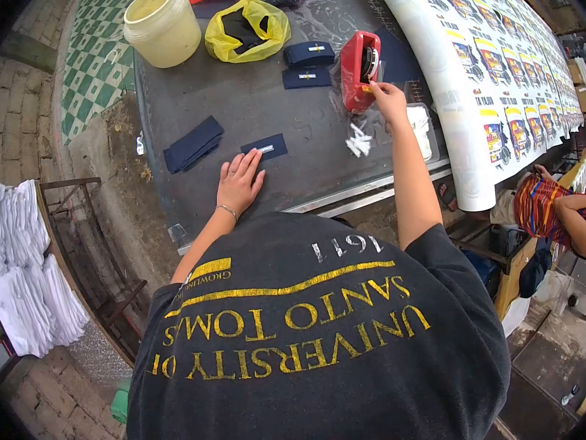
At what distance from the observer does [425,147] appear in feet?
1.74

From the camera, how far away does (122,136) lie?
109.6cm

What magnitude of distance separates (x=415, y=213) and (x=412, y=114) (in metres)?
0.34

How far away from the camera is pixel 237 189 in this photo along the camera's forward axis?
1.576 ft

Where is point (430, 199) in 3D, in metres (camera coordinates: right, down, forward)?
(0.228, -0.033, 0.322)

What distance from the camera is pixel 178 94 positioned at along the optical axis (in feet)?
1.48

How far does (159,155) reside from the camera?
0.48 metres

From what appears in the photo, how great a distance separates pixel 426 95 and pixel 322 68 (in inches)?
13.16

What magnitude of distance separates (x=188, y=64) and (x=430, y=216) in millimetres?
651

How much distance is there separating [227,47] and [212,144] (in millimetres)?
236

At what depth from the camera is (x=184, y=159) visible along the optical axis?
485mm

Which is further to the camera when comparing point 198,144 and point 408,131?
point 198,144

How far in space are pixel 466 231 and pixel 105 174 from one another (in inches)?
105.32

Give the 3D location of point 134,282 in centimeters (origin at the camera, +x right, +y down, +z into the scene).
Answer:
(-105.6, 41.7, 118.4)

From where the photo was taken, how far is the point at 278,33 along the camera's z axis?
374 mm

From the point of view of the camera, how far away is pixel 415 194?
0.33 m

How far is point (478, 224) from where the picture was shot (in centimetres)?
142.7

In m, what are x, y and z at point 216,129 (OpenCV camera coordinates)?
(-0.182, -0.211, 0.479)

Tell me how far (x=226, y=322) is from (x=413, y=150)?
37.8 centimetres
